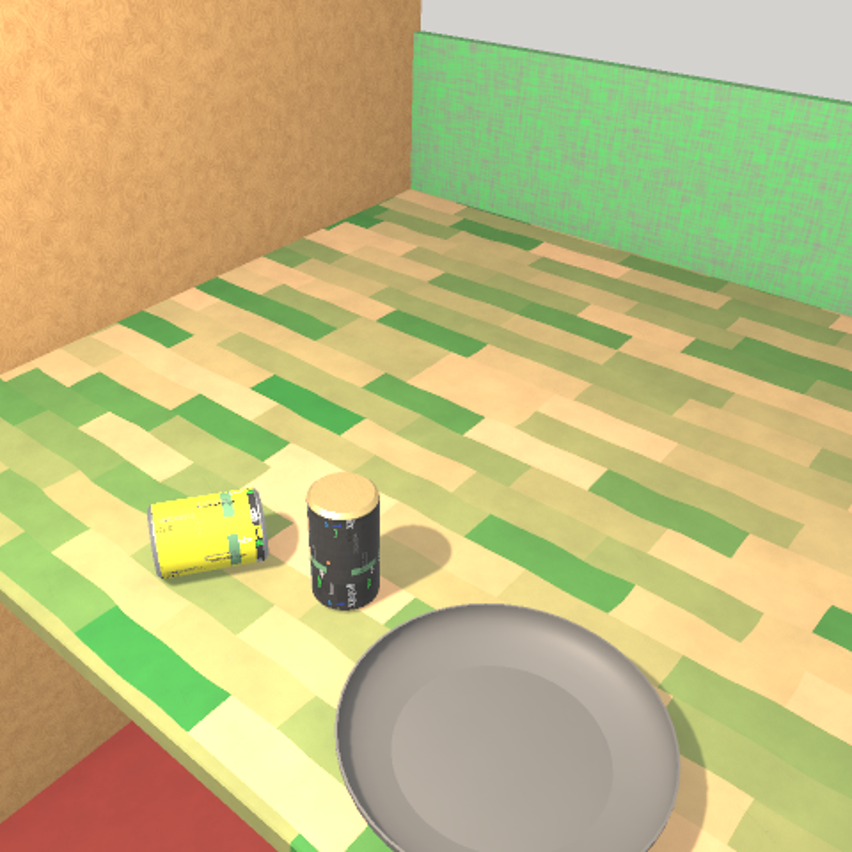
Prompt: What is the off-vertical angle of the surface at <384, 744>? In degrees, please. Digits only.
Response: 75

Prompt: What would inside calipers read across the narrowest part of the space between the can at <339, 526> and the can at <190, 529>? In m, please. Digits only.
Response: 0.05

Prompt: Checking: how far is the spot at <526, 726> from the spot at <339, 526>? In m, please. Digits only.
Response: 0.23

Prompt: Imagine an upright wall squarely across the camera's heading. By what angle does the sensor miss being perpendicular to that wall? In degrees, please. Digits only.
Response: 55

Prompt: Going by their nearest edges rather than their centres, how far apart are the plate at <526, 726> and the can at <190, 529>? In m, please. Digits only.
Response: 0.16

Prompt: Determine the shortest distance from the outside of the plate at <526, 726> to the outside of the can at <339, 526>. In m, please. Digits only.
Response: 0.06

